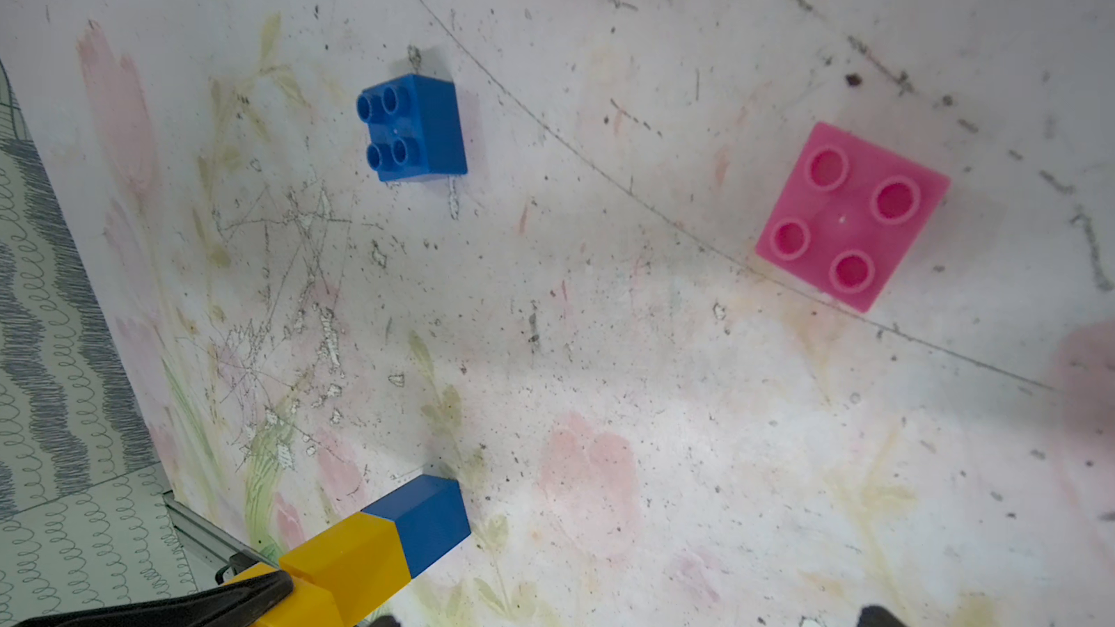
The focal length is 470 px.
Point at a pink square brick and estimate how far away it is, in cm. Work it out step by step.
Pixel: (859, 200)
Opposite edges: (786, 183), (909, 247)
Apparent span = √((909 − 786)² + (247 − 183)²) = 139 px
True span ≈ 3.1 cm
Depth = focal length × true span / apparent span = 470 × 3.1 / 139 = 10.5 cm
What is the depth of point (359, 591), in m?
0.211
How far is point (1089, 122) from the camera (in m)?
0.100
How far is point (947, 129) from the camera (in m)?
0.112
